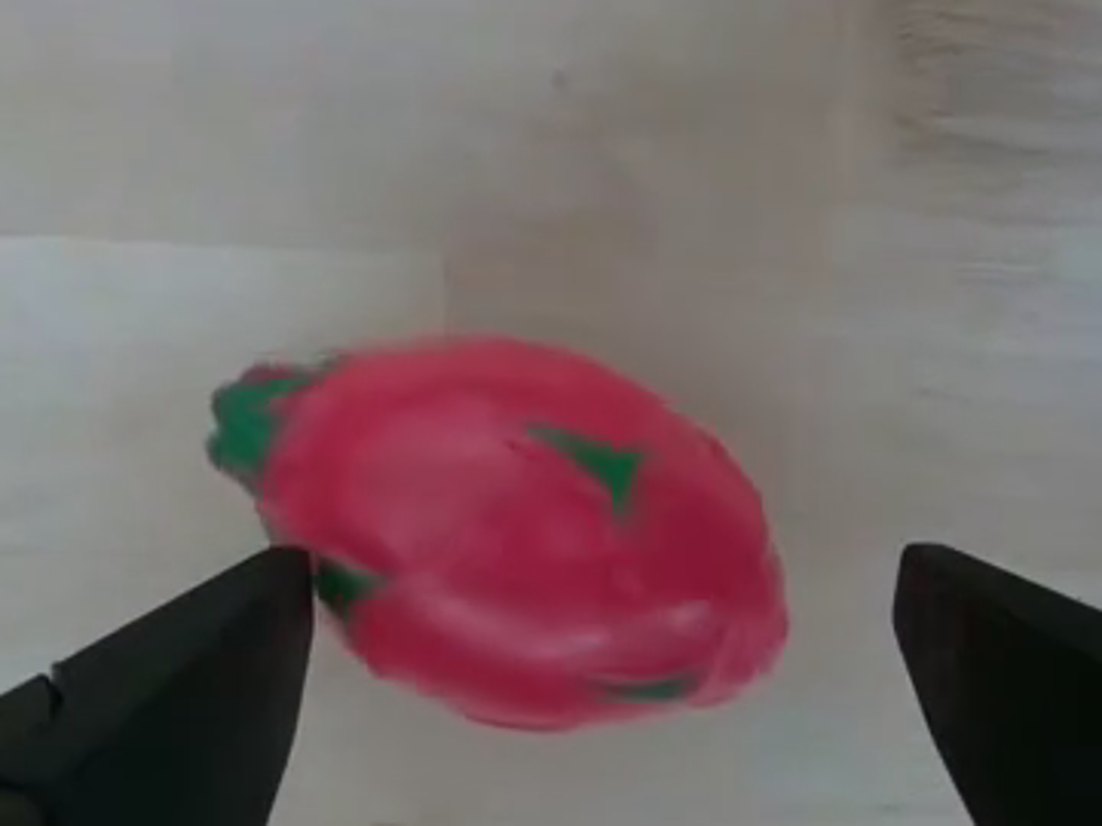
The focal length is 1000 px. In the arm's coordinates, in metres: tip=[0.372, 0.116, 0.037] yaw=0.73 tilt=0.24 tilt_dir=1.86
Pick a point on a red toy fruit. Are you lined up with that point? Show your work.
Red toy fruit: at (512, 530)
Spot straight below the gripper: (613, 597)
Gap right in the picture ≈ -0.012 m
Gap up in the picture ≈ 0.008 m
Picture right, in the arm's axes = (cos(yaw), sin(yaw)) = (cos(0.73), sin(0.73)) = (0.745, 0.667)
Picture up, in the arm's axes = (-sin(yaw), cos(yaw)) = (-0.667, 0.745)
Move = gap right × picture right + gap up × picture up = -0.012 × (0.745, 0.667) + 0.008 × (-0.667, 0.745) = (-0.014, -0.002) m
Goal = tip + move = (0.372, 0.116) + (-0.014, -0.002) = (0.358, 0.114) m
Distance to move = √((-0.014)² + (-0.002)²) = 0.014 m
Lined up (within 0.02 m)? 0.014 < 0.02, so yes
